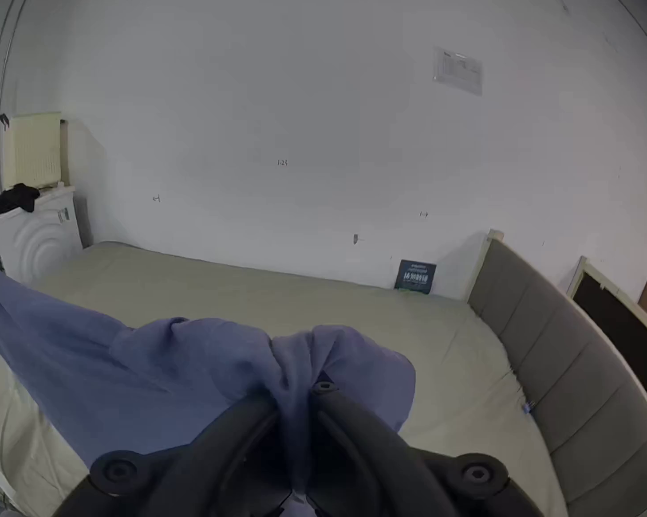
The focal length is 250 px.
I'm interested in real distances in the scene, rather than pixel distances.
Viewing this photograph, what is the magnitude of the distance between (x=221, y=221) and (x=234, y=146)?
337mm

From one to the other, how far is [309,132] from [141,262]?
0.953 metres

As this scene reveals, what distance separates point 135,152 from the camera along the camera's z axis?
0.946 metres

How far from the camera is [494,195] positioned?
94.0 cm

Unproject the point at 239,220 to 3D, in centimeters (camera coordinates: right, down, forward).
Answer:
(-36.9, -16.9, 106.3)

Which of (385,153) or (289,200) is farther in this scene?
(289,200)

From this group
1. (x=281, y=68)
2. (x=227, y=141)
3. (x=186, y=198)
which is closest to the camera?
(x=281, y=68)

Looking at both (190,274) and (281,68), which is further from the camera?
(190,274)

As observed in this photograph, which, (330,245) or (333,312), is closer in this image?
(333,312)

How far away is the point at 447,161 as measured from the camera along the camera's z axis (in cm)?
90.8

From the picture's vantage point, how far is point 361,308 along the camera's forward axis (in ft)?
3.016

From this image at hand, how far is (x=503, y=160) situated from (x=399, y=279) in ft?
2.389

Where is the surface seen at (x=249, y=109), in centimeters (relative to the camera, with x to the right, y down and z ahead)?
(-28.7, -60.4, 87.2)

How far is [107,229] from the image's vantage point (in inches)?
44.09

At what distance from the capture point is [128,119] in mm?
873

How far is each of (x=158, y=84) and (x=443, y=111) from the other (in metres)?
1.253

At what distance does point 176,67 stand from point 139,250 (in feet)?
3.057

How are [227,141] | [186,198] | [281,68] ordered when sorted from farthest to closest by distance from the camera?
1. [186,198]
2. [227,141]
3. [281,68]

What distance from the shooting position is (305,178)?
97.8 cm

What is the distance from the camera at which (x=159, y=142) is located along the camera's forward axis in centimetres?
93.0

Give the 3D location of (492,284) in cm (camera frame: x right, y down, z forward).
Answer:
(68.4, 10.1, 87.5)

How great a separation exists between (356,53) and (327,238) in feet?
2.555

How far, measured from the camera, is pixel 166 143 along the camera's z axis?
931 mm
